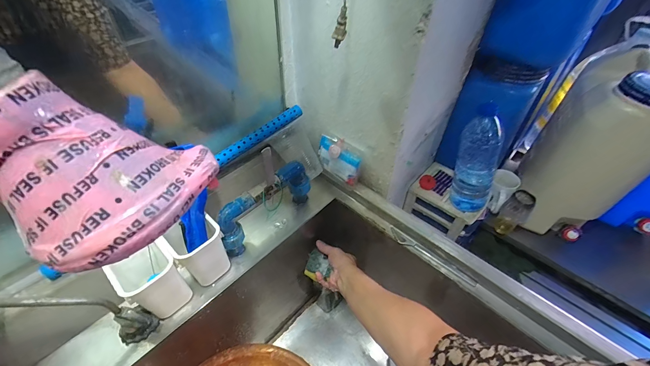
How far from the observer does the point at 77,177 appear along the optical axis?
86 mm

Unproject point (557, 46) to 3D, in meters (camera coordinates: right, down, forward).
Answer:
(0.481, -0.282, 0.594)

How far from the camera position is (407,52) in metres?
0.397

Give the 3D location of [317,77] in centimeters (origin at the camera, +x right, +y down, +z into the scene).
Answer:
(-1.4, -20.4, 55.3)

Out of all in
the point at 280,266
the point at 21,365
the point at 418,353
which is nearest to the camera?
the point at 418,353

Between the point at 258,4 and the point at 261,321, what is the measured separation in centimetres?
77.7

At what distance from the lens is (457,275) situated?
495mm

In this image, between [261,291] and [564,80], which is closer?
[261,291]

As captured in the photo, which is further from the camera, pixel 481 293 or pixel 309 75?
pixel 309 75

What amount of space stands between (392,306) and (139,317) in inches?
14.25

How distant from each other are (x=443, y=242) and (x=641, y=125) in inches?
18.60

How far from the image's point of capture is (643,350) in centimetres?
63.8

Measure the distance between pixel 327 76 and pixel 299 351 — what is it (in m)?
0.692

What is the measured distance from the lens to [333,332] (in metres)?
0.811

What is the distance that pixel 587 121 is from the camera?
25.24 inches

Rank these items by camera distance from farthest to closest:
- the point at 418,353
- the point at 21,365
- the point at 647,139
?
the point at 647,139, the point at 21,365, the point at 418,353

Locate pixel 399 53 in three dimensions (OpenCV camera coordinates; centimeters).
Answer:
(10.6, -18.4, 40.6)

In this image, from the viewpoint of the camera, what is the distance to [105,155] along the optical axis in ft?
0.299

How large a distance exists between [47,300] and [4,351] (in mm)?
155

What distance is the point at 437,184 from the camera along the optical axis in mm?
750

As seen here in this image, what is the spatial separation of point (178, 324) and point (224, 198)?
219 mm

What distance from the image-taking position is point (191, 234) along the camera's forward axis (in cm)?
43.7

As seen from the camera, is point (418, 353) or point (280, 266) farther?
point (280, 266)
